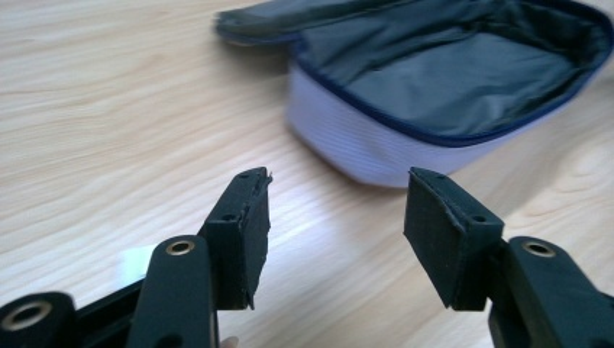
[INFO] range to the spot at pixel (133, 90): 20.3 cm.
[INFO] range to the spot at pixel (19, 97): 19.2 cm.
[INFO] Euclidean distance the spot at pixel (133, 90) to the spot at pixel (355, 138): 15.2 cm.
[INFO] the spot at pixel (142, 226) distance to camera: 14.7 cm.
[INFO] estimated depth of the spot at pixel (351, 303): 13.3 cm.
